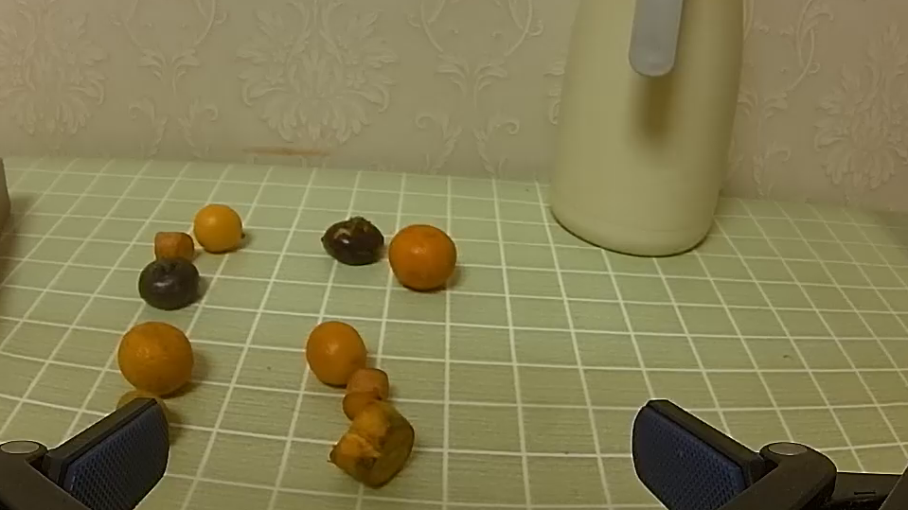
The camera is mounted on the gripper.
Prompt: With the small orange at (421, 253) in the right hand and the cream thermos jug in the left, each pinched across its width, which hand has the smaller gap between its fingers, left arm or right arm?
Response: right arm

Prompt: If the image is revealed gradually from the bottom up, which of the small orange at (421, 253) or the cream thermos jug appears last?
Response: the cream thermos jug

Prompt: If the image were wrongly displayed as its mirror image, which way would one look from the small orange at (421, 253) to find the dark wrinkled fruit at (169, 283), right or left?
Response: right

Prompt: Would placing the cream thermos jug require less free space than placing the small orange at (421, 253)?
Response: no

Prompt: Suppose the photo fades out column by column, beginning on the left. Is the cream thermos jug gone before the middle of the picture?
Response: no

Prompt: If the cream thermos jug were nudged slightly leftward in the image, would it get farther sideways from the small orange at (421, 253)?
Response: no

